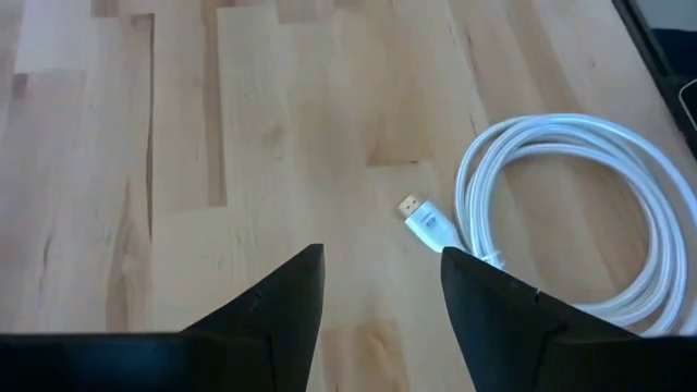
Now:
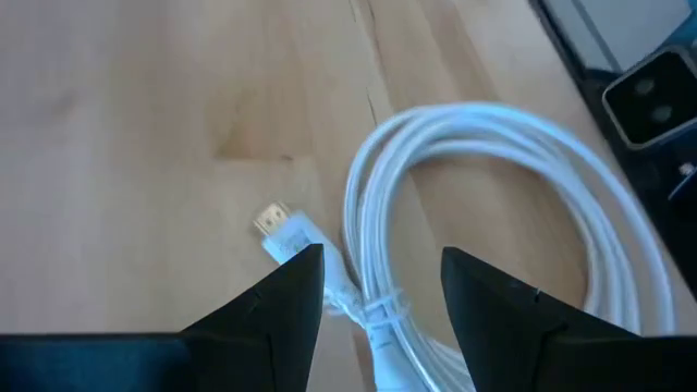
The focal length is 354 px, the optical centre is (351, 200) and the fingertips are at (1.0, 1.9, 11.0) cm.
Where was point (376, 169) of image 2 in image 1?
[479, 167]
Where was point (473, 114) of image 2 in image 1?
[556, 124]
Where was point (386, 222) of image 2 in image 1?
[488, 206]
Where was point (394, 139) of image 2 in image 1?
[493, 145]
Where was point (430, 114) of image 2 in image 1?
[521, 124]
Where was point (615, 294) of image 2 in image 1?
[666, 268]
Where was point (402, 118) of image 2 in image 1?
[498, 128]
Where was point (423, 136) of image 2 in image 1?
[515, 141]
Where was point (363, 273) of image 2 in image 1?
[472, 240]
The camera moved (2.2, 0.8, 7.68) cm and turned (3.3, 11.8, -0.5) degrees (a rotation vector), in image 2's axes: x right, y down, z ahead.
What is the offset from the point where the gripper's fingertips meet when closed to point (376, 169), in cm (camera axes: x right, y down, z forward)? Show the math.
In image 1: (479, 167)
Lens distortion: small
With the camera's turn undone = (479, 167) rotated by (-3.3, -11.8, 0.5) degrees = (401, 189)
Shift in x = 401 − 376 = 25 px
Pixels from centre = 401 − 351 = 50 px
Depth = (focal length × move right − pixels from centre × move ahead) / shift = (354 × 2.2 − 50 × 7.68) / 25 = (778.8 − 384) / 25 = 394.8 / 25 = 15.8 cm
Right of the camera = (x − centre x) × depth / focal length = (376 − 351) × 15.8 / 354 = 1.1 cm
Down from the camera = (y − centre y) × depth / focal length = (169 − 200) × 15.8 / 354 = -1.4 cm
From the fingertips = (right, down, depth) − fingertips = (1.1, -1.4, 15.8) − (1.0, 1.9, 11.0) = (0.1, -3.3, 4.8) cm
Between the fingers? no
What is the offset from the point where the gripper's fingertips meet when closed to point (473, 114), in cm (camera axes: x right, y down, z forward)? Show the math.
In image 1: (556, 124)
Lens distortion: small
With the camera's turn undone = (556, 124) rotated by (-3.3, -11.8, 0.5) degrees = (467, 152)
Shift in y = 152 − 114 = 38 px
Pixels from centre = 152 − 200 = -48 px
Depth = (focal length × move down − pixels from centre × move ahead) / shift = (354 × 0.8 − (-48) × 7.68) / 38 = (283.2 − (-368.64)) / 38 = 651.84 / 38 = 17.2 cm
Right of the camera = (x − centre x) × depth / focal length = (473 − 351) × 17.2 / 354 = 5.9 cm
Down from the camera = (y − centre y) × depth / focal length = (114 − 200) × 17.2 / 354 = -4.2 cm
From the fingertips = (right, down, depth) − fingertips = (5.9, -4.2, 17.2) − (1.0, 1.9, 11.0) = (4.9, -6.1, 6.2) cm
Between the fingers? no
